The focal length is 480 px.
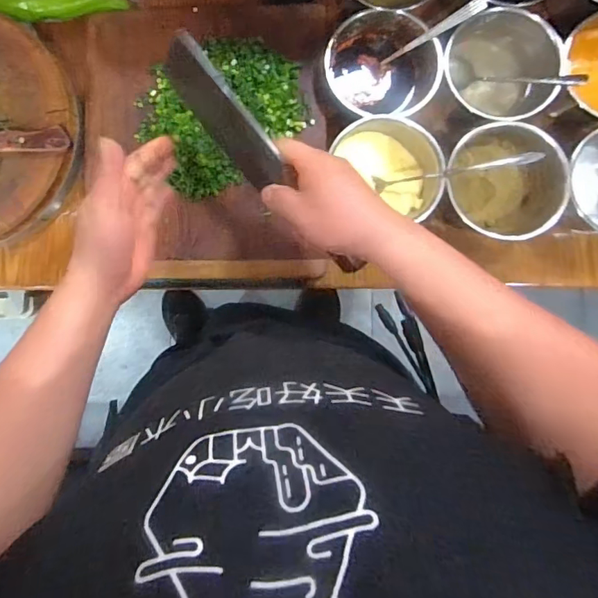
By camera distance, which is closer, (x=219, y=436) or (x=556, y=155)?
(x=219, y=436)

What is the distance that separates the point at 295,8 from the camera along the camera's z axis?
21.63 inches

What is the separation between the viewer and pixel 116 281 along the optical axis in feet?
1.334

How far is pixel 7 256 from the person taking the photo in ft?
1.948

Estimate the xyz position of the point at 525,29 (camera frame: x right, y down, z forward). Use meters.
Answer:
(0.263, -0.319, 0.565)

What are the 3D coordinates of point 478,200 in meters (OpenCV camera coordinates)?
(0.214, -0.126, 0.624)

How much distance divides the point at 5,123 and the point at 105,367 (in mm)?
988

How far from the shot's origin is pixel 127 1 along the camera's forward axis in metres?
0.561

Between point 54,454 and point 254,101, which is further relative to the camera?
point 254,101

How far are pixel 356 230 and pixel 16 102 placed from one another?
0.426m

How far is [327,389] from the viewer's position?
1.047 feet

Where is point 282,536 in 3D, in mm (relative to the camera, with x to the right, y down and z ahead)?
(-11, 102, 239)

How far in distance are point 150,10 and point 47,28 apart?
15.0cm

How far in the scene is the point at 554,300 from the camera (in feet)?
4.757

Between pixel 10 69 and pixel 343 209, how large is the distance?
0.436 metres

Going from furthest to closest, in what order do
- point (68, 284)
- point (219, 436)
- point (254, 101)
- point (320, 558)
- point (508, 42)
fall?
point (508, 42)
point (254, 101)
point (68, 284)
point (219, 436)
point (320, 558)

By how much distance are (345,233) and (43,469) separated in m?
0.305

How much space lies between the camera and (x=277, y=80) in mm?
550

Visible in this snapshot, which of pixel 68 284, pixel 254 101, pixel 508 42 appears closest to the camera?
pixel 68 284

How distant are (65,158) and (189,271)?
20.2cm

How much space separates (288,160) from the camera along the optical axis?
42.9 centimetres

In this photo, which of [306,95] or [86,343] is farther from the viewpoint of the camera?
[306,95]

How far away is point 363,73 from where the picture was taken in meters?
0.593
